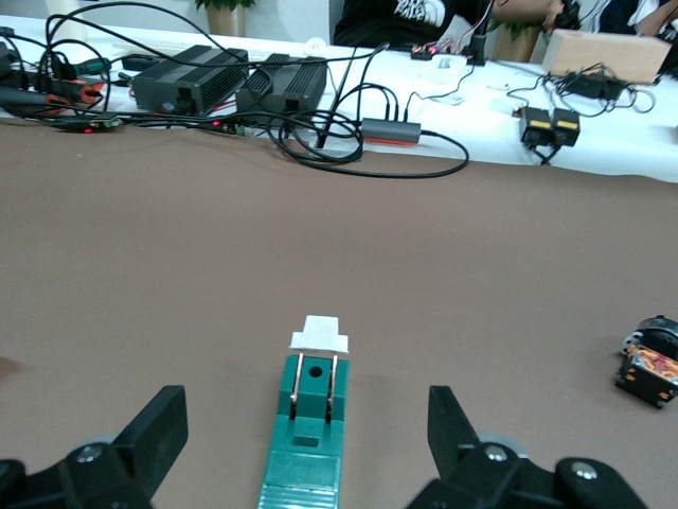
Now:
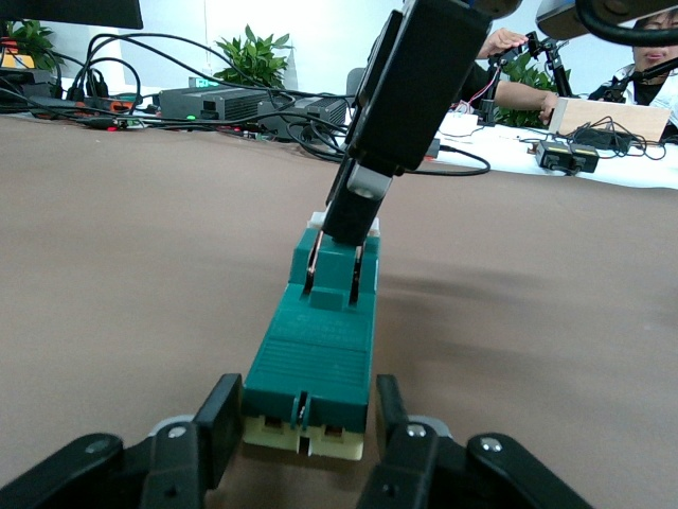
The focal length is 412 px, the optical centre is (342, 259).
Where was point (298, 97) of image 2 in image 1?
[275, 68]
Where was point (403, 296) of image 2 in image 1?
[371, 375]
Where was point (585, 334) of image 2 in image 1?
[514, 408]
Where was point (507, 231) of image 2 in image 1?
[471, 268]
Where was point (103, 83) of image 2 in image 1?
[68, 64]
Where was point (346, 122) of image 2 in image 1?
[328, 85]
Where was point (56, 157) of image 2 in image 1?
[45, 191]
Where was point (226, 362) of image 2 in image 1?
[233, 470]
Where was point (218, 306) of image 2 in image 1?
[222, 405]
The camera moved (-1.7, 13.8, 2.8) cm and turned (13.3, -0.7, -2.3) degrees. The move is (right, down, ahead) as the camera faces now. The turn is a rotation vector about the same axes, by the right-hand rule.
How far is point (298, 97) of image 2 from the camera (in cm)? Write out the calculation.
Match in image 1: (275, 68)
Lens distortion: small
With the camera's turn undone = (275, 68) rotated by (-13.3, 0.7, 2.3) degrees = (290, 173)
Shift in y = 173 − 97 = 76 px
Pixels from centre = 173 − 259 = -86 px
Depth = (focal length × move down − pixels from centre × move ahead) ÷ shift = (412 × 13.8 − (-86) × 2.8) ÷ 76 = (5685.6 − (-240.8)) ÷ 76 = 5926.4 ÷ 76 = 78.0 cm
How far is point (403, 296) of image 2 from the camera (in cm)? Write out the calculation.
Match in image 1: (371, 375)
Lens distortion: small
With the camera's turn undone = (371, 375) rotated by (-13.3, 0.7, 2.3) degrees = (372, 489)
Shift in y = 489 − 296 = 193 px
Pixels from centre = 489 − 259 = 230 px
Depth = (focal length × move down − pixels from centre × move ahead) ÷ shift = (412 × 13.8 − 230 × 2.8) ÷ 193 = (5685.6 − 644) ÷ 193 = 5041.6 ÷ 193 = 26.1 cm
